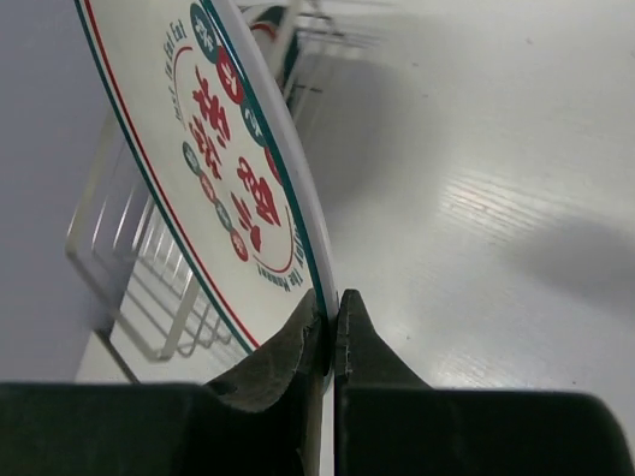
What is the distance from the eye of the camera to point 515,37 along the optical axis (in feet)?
1.263

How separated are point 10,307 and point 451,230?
26.13 inches

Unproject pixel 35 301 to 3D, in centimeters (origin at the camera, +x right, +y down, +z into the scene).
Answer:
(-42.7, 9.6, 74.3)

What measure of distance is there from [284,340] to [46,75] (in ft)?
2.256

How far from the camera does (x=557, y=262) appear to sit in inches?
13.16

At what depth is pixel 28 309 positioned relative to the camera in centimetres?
74.2

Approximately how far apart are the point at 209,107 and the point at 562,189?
27.6 centimetres

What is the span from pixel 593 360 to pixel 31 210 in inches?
28.21

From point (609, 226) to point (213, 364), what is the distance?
46.7 cm

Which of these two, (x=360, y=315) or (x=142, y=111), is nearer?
(x=360, y=315)

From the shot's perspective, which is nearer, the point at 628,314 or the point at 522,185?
the point at 628,314

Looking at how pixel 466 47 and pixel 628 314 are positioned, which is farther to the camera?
pixel 466 47

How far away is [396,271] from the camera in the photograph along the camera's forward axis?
16.99 inches

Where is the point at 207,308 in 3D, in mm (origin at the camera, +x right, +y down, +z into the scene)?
(-138, 89, 608)

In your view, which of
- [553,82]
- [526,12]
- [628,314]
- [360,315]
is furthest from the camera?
[526,12]

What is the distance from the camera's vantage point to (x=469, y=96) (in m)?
0.407

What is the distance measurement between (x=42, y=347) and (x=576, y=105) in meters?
0.816

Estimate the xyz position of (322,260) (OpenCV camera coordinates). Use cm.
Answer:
(0.2, 0.6, 12.9)

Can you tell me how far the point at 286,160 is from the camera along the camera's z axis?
12.5 centimetres

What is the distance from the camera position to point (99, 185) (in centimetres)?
68.9

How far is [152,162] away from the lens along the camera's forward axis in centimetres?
25.5

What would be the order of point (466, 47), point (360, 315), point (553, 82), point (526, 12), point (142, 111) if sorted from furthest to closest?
point (466, 47), point (526, 12), point (553, 82), point (142, 111), point (360, 315)

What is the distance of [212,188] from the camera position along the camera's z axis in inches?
8.67
